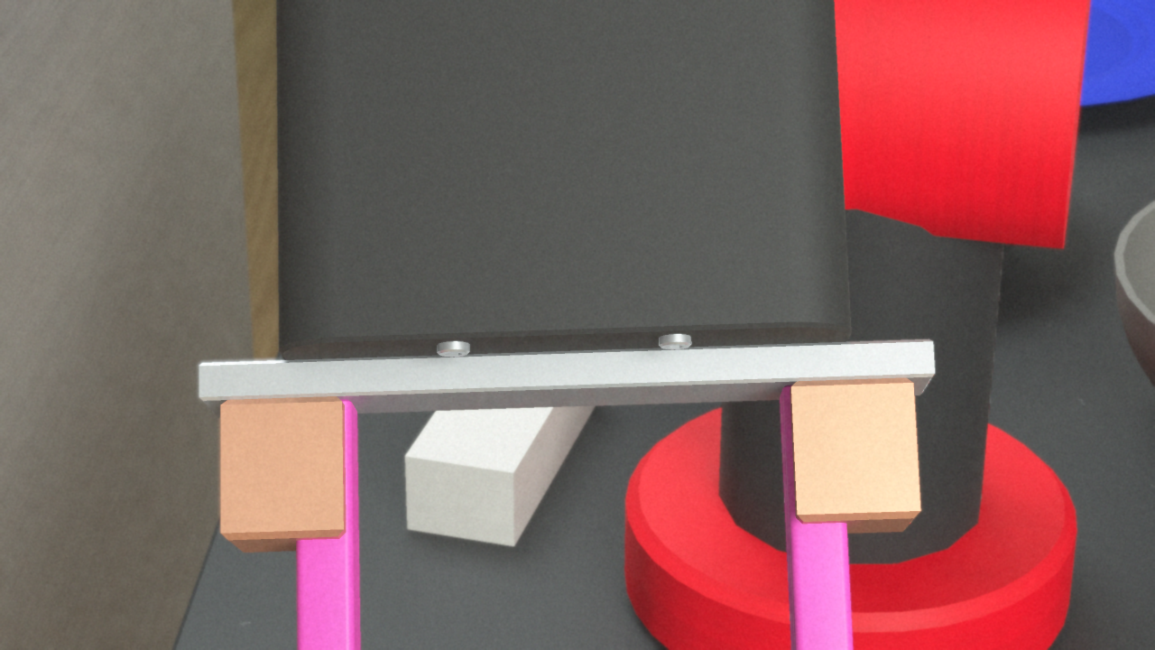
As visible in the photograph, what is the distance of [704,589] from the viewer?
78.4 centimetres

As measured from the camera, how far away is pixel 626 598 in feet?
2.75

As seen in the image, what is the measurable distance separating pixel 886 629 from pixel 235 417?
39.2 centimetres

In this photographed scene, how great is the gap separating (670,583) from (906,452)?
392mm

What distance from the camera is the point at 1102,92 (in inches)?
46.17

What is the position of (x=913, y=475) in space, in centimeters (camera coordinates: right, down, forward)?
(5.2, 2.3, 40.6)

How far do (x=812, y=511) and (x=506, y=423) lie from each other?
477mm

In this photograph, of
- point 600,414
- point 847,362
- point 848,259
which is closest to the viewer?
point 847,362

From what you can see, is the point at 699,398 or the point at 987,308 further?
the point at 987,308

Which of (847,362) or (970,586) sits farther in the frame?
(970,586)

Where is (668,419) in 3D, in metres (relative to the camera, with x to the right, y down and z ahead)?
(0.032, 0.034, 0.938)

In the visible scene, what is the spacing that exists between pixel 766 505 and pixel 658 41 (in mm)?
402

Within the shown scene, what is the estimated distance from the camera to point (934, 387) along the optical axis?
768 millimetres

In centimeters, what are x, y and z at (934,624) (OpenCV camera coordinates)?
(10.4, 8.7, 76.9)

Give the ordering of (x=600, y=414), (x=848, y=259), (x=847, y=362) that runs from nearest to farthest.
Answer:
1. (x=847, y=362)
2. (x=848, y=259)
3. (x=600, y=414)

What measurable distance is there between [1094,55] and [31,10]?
488mm

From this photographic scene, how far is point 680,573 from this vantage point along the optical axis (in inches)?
31.13

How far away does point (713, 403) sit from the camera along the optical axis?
3.113 ft

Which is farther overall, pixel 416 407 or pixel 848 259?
pixel 848 259

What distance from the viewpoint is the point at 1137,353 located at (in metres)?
0.89

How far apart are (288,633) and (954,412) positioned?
21.7cm

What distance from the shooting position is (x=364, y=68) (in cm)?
40.8

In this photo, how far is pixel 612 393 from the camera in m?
0.42
